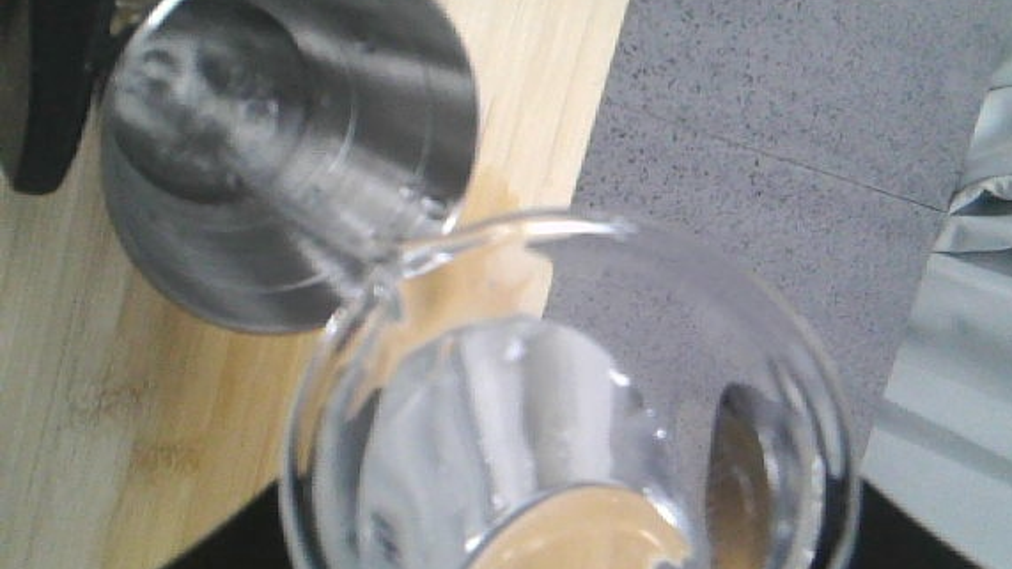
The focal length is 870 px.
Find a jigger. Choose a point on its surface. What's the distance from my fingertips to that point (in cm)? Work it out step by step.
Where the fingertips would meet: at (578, 449), depth ≈ 11.7 cm
Jigger: at (289, 107), depth ≈ 11.8 cm
Ahead = object depth − fingertip depth = 11.8 − 11.7 = 0.1 cm
Right of the fingertips ≈ -3.9 cm
Down from the fingertips ≈ -4.6 cm
Distance = √(ahead² + right² + down²) = √(0.1² + (-3.9)² + (-4.6)²) = 6.0 cm
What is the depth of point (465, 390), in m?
0.11
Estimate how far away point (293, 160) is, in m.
0.12
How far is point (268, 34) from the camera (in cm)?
11.3
